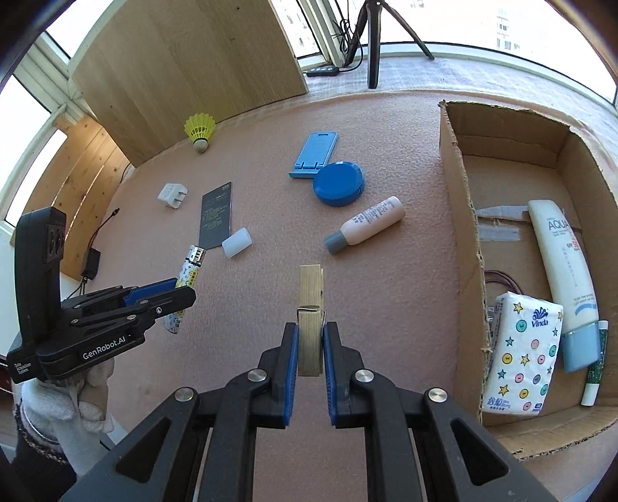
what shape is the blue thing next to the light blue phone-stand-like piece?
It's round, like a flat disc.
What's the camera depth reading for the spot at <200, 242> in centimeters? Reply in plain English.
The spot at <200, 242> lies at roughly 26.6 centimeters from the camera.
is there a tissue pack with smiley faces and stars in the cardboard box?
yes, there is
Need depth of the open cardboard box located at <460, 247> from the camera. (Unit: centimeters) Reply in plain English.
The open cardboard box located at <460, 247> appears at a camera distance of 14.9 centimeters.
Compared with the point located at <189, 267>, is the wooden clothespin located at <311, 301> farther from the camera? Reply YES or NO.
NO.
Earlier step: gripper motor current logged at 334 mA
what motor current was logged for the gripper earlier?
The logged gripper motor current was 334 mA.
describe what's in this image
A black gripper holds a wooden clothespin over a pinkish-brown table with small items scattered on it, an open cardboard box on the right and a second gripper on the left.
